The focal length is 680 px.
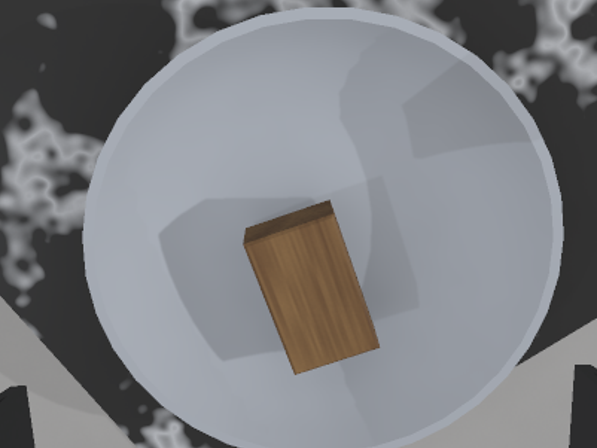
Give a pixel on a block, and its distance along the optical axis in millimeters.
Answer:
(310, 288), 202 millimeters

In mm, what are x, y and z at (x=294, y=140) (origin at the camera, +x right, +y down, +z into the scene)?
(-1, -26, 207)

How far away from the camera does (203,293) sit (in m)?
0.220

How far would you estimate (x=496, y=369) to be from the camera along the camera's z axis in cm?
20.9

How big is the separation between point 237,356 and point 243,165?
6.3cm

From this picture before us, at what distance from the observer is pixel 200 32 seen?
20.1 cm

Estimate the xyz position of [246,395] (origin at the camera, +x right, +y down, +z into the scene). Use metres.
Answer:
(-0.017, 0.056, 0.221)

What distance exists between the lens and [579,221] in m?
0.222

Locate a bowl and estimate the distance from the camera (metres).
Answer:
[398, 195], 0.214 metres

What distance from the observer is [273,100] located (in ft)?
0.659

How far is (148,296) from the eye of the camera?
0.210 meters

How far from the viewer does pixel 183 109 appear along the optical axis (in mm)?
192

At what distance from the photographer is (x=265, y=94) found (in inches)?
7.82
